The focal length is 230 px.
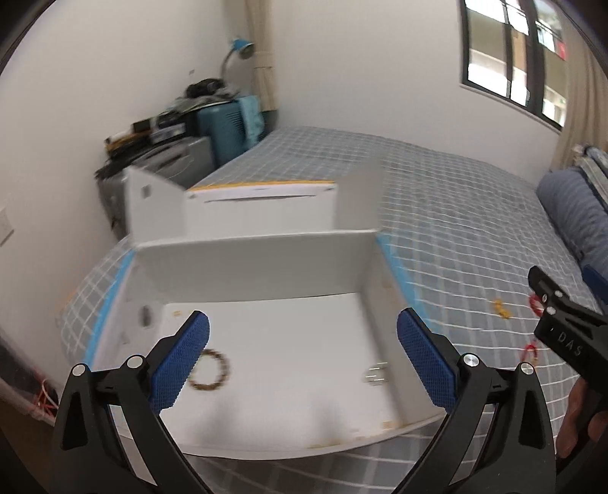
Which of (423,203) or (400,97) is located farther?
(400,97)

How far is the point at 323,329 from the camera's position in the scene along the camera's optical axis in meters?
0.31

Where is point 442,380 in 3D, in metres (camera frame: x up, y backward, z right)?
(-0.047, -0.063, 0.050)

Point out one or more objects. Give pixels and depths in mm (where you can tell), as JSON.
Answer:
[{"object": "brown beaded bracelet", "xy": [210, 374]}, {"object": "white cardboard box", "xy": [258, 262], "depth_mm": 297}]

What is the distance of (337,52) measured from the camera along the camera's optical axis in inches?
33.42

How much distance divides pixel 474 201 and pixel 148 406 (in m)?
0.96

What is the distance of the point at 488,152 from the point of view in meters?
0.85

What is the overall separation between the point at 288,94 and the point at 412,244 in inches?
42.43

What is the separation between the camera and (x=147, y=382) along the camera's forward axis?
2.27 inches

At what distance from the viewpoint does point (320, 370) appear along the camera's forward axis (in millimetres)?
265

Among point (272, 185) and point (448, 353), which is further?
point (272, 185)

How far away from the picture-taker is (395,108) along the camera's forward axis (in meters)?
0.94

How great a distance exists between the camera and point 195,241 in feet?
0.87

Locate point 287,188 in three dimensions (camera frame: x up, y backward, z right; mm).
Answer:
(133, -499, -32)

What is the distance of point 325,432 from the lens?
20.3cm

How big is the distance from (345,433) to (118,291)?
1.013ft

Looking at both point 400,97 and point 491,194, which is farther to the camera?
point 400,97

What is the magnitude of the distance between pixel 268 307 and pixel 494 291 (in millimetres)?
445
